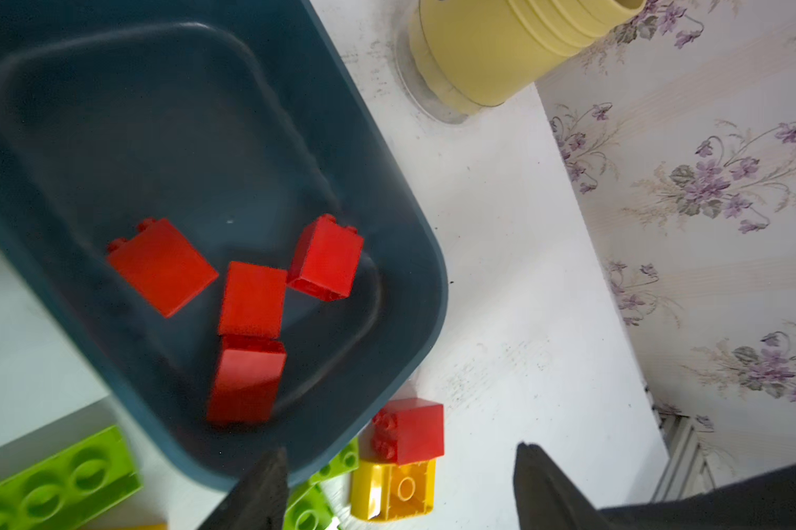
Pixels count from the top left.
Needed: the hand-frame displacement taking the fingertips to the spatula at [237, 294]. Not in this picture
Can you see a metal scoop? No
